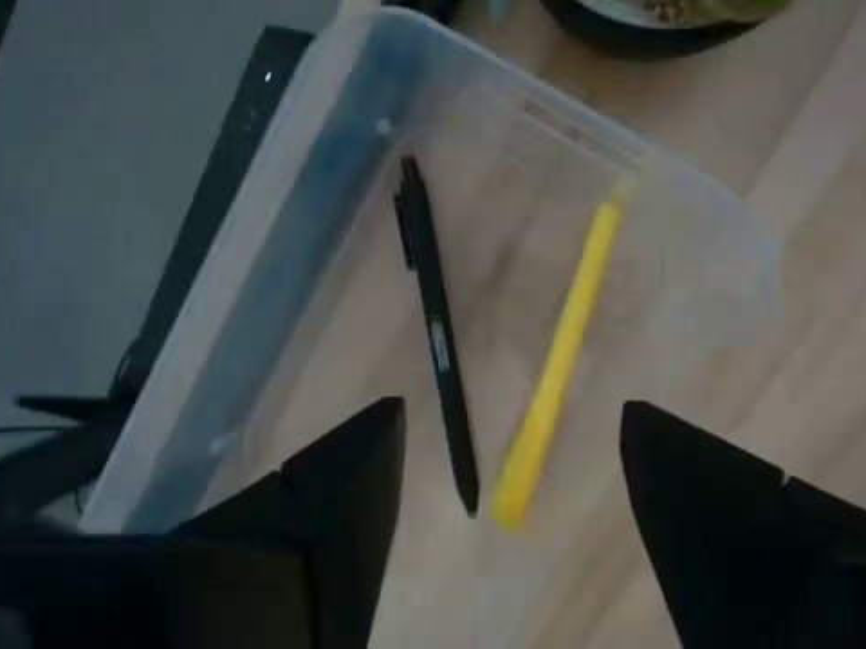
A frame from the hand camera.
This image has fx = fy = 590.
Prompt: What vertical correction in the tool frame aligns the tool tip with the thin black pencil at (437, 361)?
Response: You'd move 0.036 metres down.

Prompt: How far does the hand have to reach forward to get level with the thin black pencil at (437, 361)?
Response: Something like 0.118 metres.

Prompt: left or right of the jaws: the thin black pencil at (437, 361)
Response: Left for the thin black pencil at (437, 361).

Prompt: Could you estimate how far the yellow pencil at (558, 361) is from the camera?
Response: That's 0.223 metres.

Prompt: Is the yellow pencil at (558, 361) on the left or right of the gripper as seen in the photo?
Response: Going by the photo, right.

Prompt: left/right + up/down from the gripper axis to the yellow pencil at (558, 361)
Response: Move 0.023 metres right and 0.032 metres down.

